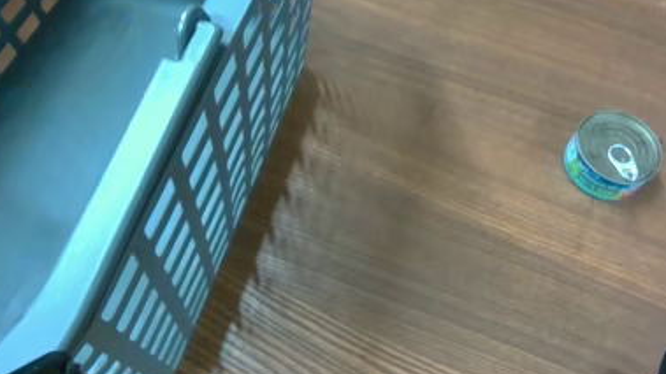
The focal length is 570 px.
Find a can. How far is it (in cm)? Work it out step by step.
Position in the image: (612, 153)
Edge pixels: (579, 187), (644, 123)
Span in the image = √((644 − 579)² + (187 − 123)²) = 91 px
Physical span ≈ 8.2 cm
Distance from the camera = focal length × physical span / span in the image = 570 × 8.2 / 91 = 51.4 cm
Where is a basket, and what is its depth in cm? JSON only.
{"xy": [58, 4], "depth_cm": 50.7}
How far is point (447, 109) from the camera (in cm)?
53.5
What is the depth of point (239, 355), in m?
0.42
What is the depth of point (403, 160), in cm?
50.5
